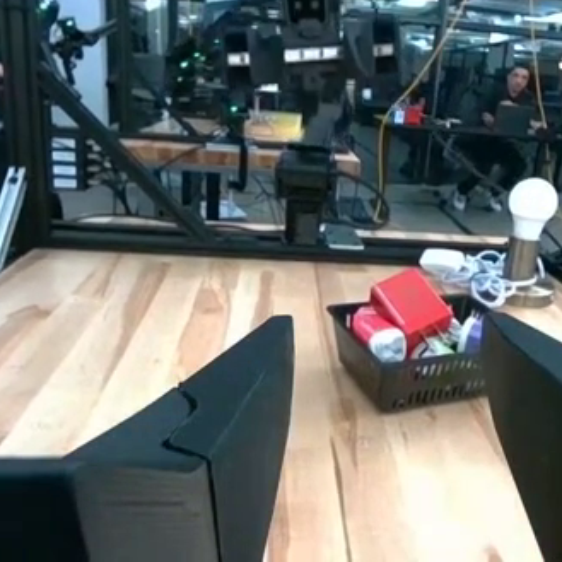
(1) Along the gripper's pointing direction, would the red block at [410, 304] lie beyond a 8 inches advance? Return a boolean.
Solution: true
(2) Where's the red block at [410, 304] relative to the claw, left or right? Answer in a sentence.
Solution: To line up with the red block at [410, 304], the gripper must shift right.
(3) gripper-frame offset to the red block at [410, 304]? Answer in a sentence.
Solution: Measured from the fingertips in the tool frame, the red block at [410, 304] lies 1.6 inches to the right, 5.6 inches down and 12.4 inches forward.
